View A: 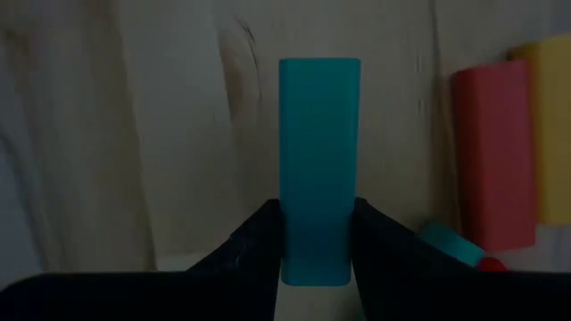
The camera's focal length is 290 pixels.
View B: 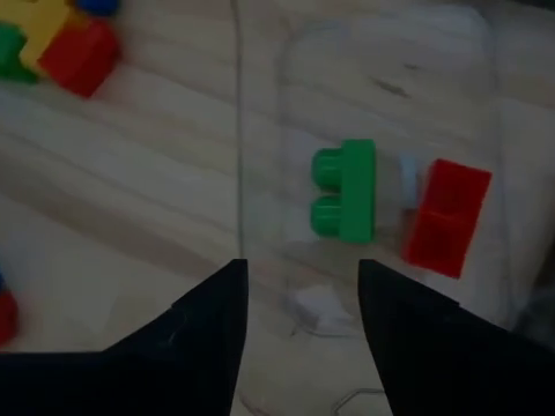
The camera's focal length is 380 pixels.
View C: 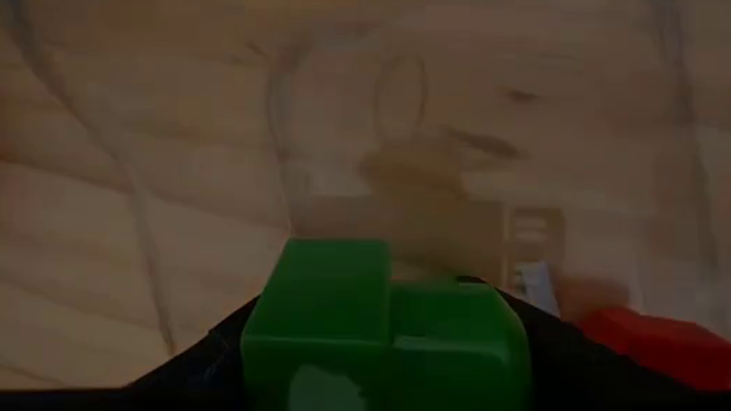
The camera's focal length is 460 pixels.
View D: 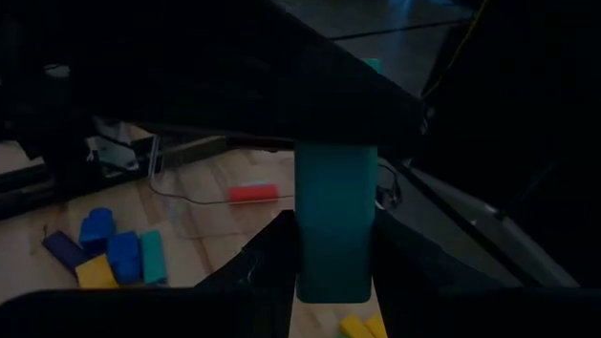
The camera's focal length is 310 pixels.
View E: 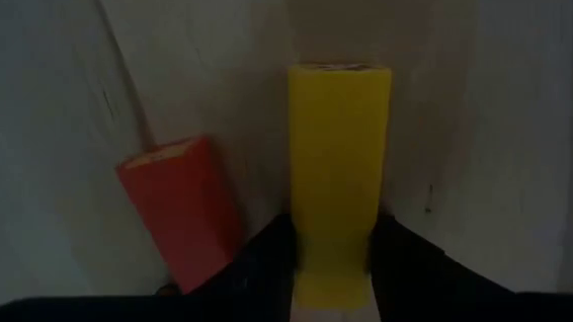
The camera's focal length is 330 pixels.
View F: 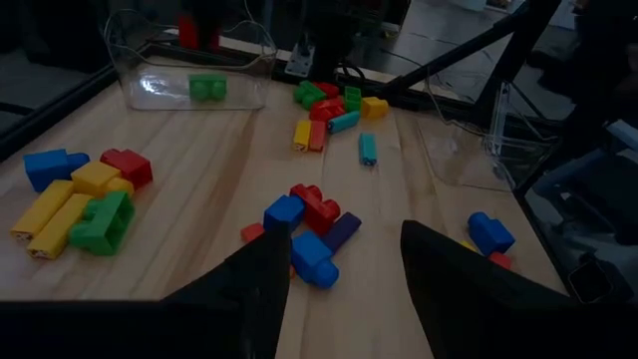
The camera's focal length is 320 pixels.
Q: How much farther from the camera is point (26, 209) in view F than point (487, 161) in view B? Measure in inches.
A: 3.6
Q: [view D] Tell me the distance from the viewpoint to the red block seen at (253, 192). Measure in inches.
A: 19.6
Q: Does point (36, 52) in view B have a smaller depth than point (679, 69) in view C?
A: no
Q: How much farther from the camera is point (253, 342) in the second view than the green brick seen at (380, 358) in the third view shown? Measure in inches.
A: 8.4
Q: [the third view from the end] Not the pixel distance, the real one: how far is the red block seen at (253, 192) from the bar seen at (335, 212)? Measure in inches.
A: 16.4
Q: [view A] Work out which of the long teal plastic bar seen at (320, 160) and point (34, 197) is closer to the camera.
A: long teal plastic bar seen at (320, 160)
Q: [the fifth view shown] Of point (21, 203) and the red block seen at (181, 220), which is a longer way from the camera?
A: point (21, 203)
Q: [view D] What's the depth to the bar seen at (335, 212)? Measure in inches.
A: 3.6
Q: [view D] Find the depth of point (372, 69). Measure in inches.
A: 3.0
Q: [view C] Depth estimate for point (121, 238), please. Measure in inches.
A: 7.6
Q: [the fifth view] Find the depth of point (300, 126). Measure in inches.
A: 3.2
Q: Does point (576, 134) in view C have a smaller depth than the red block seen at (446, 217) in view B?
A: yes
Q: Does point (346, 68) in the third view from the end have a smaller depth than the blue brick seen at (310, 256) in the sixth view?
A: yes
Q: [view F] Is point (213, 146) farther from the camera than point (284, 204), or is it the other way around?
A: point (213, 146)
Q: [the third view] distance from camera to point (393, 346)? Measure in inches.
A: 2.6
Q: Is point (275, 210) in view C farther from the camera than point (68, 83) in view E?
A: yes
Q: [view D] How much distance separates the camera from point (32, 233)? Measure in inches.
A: 16.5
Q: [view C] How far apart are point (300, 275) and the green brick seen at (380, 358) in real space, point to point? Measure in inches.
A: 0.9
